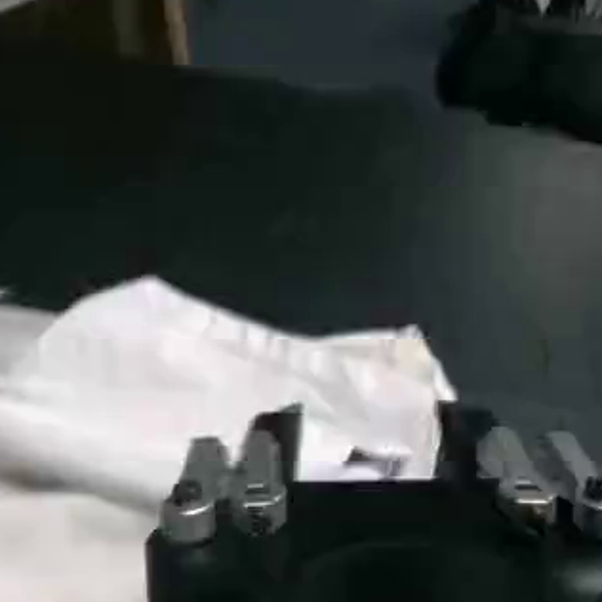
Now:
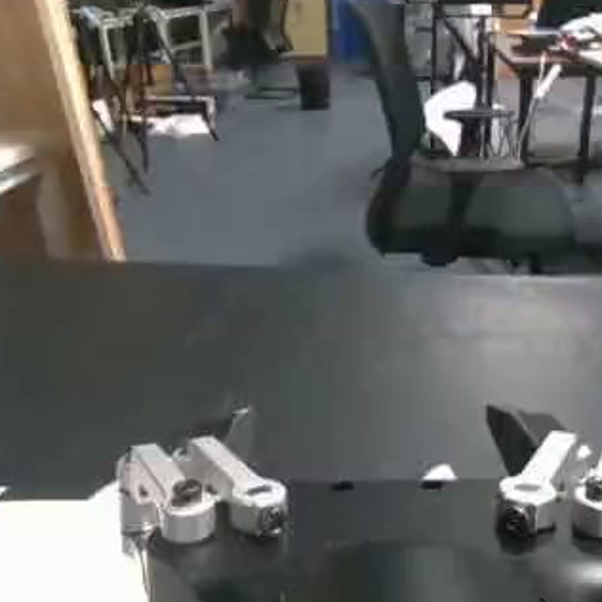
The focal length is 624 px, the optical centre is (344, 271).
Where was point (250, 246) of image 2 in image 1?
[313, 77]
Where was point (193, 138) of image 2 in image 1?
out of view
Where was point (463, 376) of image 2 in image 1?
[513, 228]
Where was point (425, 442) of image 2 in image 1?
[467, 279]
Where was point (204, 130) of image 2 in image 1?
out of view
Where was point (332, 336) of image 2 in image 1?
[395, 171]
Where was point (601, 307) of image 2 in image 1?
out of view
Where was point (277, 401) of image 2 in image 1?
[337, 221]
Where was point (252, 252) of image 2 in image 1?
[314, 83]
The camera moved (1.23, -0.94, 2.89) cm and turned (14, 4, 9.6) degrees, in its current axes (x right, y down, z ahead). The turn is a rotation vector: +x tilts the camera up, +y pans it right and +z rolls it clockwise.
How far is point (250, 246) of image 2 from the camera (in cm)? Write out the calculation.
Match in image 1: (313, 77)
Lens distortion: small
Corrected for the turn = (313, 77) rotated by (-14, -4, -9.6) degrees = (253, 245)
Parallax in x = 253 - 250 = 3 px, too small to triangulate
Depth by eye ≈ 274.2 cm
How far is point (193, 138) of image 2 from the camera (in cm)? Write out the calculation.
Match in image 1: out of view, so can't triangulate
Depth by eye ≈ 446.5 cm
